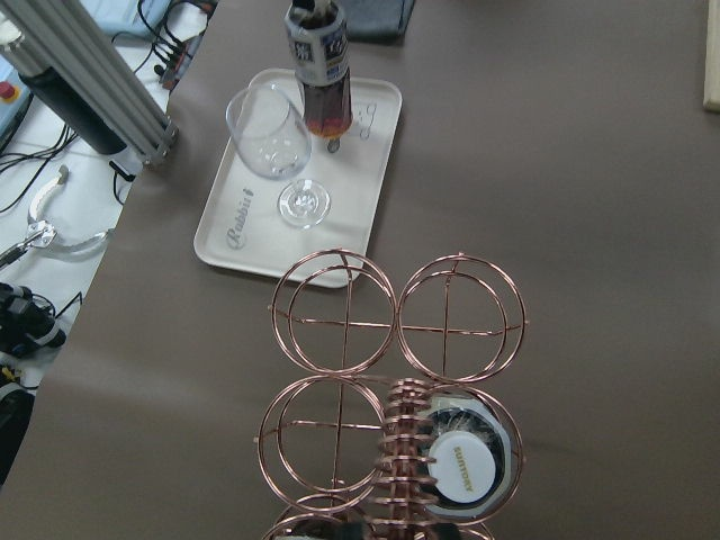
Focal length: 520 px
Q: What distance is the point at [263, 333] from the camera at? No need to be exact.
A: The point at [263, 333] is at a depth of 60cm.
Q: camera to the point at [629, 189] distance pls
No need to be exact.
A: The distance between the lens and the point at [629, 189] is 59cm.
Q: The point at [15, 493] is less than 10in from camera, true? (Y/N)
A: N.
